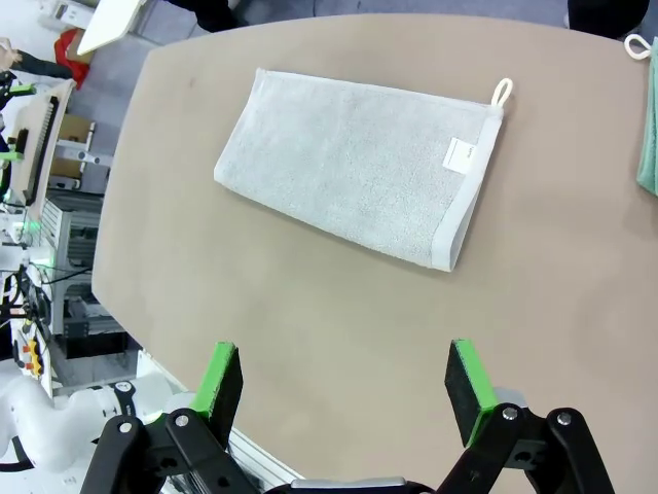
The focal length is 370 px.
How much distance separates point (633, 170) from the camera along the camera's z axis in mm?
255

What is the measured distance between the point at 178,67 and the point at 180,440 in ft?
2.40

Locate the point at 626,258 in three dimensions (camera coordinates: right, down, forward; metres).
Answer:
(0.263, 0.005, 0.258)

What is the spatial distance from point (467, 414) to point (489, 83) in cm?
34.1

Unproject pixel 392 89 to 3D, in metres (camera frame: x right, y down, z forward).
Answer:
(0.069, -0.184, 0.388)

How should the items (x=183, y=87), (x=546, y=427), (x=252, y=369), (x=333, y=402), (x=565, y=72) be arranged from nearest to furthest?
(x=546, y=427), (x=565, y=72), (x=333, y=402), (x=252, y=369), (x=183, y=87)

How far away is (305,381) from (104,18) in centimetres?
142.2

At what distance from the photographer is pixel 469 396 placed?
0.343 feet

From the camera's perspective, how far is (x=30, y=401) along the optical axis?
20.24 inches

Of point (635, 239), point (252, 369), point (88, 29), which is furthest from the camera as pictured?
point (88, 29)

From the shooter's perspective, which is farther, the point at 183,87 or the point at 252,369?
the point at 183,87

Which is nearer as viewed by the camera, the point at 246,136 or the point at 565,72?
the point at 565,72

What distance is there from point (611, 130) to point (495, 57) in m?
0.14

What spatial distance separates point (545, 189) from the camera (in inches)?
11.92

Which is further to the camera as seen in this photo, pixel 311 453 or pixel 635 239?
pixel 311 453

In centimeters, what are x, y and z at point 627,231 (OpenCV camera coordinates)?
(26.5, -2.0, 25.8)

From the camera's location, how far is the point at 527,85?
1.020 ft

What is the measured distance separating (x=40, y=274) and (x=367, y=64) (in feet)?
5.51

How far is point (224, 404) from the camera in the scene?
11.1 centimetres

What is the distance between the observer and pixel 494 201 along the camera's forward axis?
0.33m

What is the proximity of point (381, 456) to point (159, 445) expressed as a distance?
35.1 centimetres

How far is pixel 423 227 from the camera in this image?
1.159 feet

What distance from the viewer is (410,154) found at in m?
0.37
